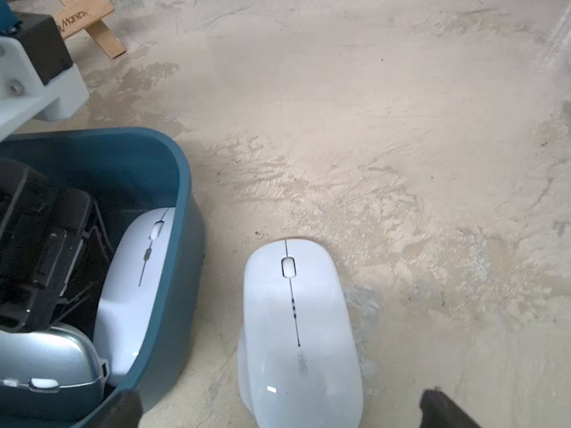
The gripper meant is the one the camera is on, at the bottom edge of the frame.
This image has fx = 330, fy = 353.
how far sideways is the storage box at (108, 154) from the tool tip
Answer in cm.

To line the gripper up with the storage box, it needs to move 11.7 centimeters left.

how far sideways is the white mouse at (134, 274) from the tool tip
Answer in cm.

To line the gripper up with the white mouse at (134, 274), it needs to move 9.1 centimeters left.

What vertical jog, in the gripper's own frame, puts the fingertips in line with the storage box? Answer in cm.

The vertical component of the storage box's offset from the gripper axis, in the wrist image, is 3.0 centimeters up.

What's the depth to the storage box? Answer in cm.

The photo places the storage box at a depth of 22.0 centimeters.

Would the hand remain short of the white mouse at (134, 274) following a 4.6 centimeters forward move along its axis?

yes

